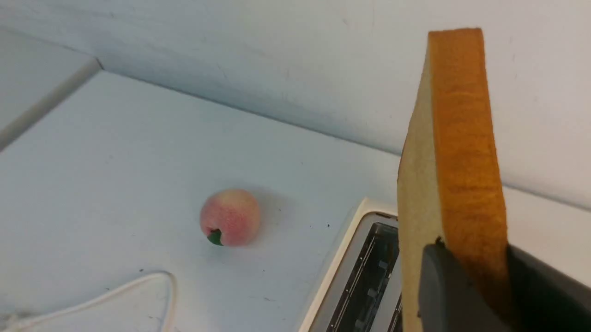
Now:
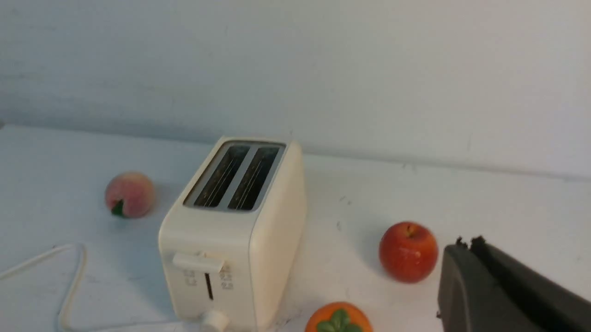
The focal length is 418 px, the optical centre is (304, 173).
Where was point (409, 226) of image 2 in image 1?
out of view
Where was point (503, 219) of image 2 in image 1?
out of view
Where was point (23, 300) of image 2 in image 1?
out of view
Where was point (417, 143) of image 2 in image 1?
out of view
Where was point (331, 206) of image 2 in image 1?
hidden
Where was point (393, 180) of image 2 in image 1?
out of view
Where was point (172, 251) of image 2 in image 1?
out of view
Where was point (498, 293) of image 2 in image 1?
on the gripper
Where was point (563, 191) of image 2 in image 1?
out of view
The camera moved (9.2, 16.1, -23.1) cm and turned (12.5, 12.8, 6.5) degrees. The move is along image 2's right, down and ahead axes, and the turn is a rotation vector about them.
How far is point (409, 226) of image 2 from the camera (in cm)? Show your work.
In image 1: out of view, so can't triangulate
Depth: about 56.1 cm
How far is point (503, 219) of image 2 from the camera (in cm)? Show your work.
In image 1: out of view, so can't triangulate
Depth: about 66.1 cm
